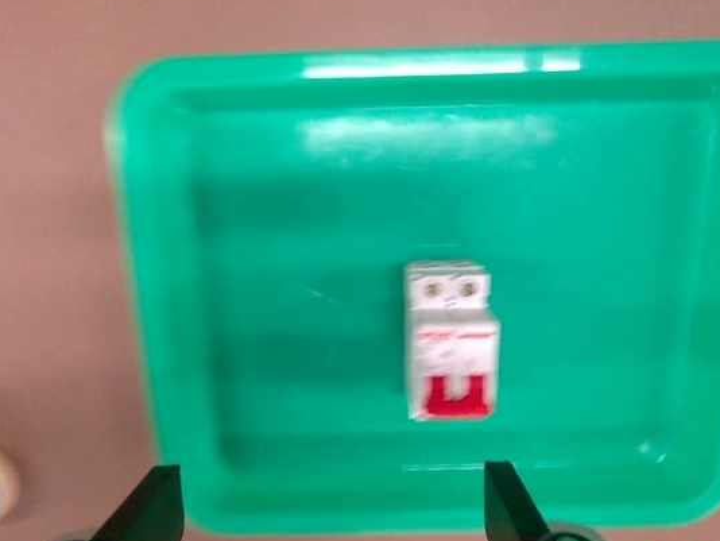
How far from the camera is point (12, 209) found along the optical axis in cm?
29.1

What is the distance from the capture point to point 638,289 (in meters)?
0.295

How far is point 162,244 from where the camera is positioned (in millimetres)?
271

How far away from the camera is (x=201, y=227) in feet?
0.955

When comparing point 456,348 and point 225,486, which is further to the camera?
point 225,486

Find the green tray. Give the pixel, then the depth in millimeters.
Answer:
[243, 362], 310 millimeters

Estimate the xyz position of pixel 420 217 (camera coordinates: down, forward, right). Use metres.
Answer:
(-0.029, 0.288, 0.033)

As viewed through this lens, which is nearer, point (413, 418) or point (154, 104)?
point (154, 104)

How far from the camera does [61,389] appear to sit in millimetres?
317

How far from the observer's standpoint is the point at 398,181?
284mm

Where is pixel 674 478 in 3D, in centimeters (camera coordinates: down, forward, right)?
(12.5, 30.5, 18.9)

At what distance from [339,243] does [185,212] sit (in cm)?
8.5

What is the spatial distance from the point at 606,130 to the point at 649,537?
266mm

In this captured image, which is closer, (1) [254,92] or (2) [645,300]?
(1) [254,92]

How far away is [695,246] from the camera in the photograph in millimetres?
288

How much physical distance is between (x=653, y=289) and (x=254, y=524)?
0.268 meters

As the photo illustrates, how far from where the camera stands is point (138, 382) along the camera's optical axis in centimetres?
31.5

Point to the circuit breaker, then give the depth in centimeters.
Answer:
(451, 340), 23.4 centimeters

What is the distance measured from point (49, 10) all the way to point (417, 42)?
7.36 inches
